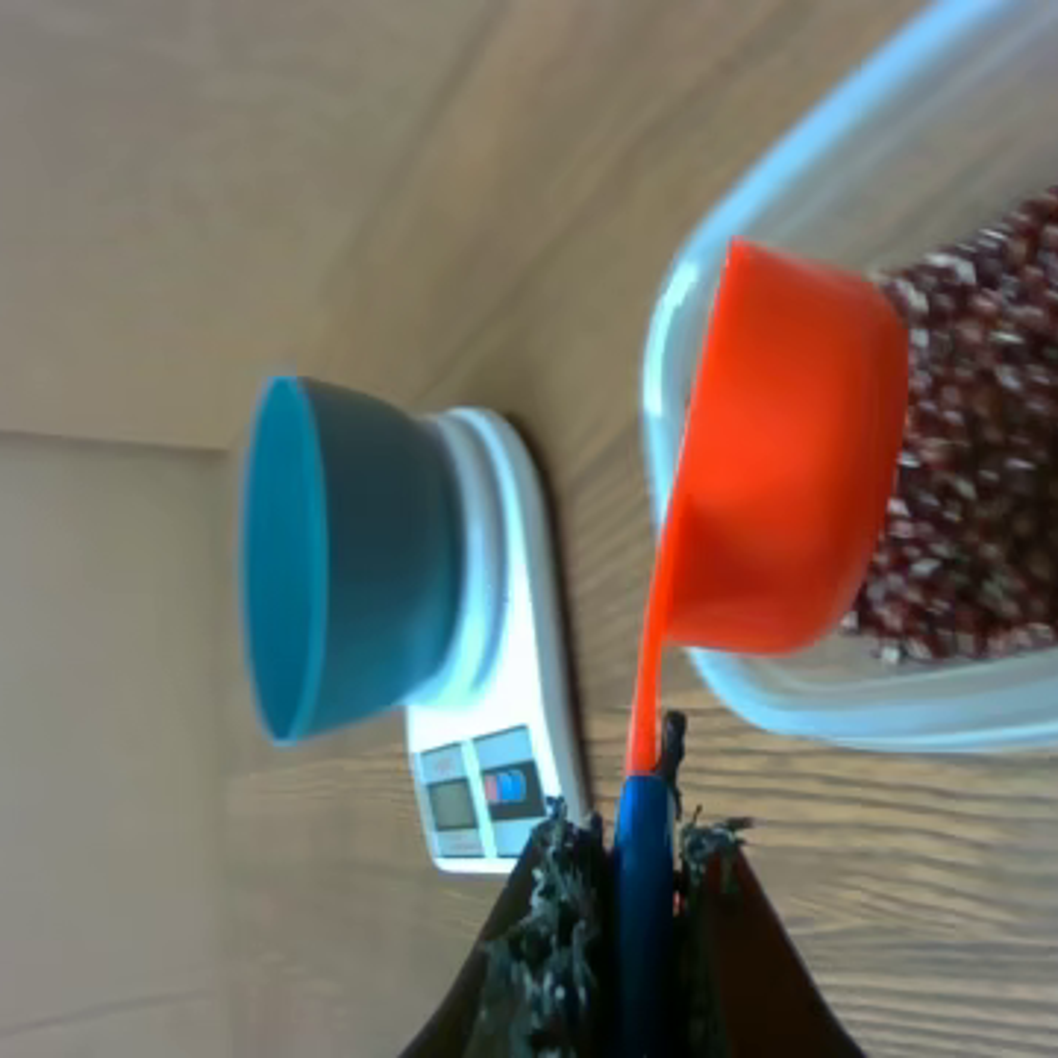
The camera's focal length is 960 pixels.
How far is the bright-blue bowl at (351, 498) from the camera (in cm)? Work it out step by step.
Real size ≈ 13.8 cm
Edge pixels: (351, 392), (351, 721)
Size in pixels = 721 − 392 = 329 px
Distance from the camera = focal length × real size ÷ size in pixels = 960 × 13.8 ÷ 329 = 40.3 cm
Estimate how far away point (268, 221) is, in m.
0.688
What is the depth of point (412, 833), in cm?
57.1
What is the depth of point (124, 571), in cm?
108.2
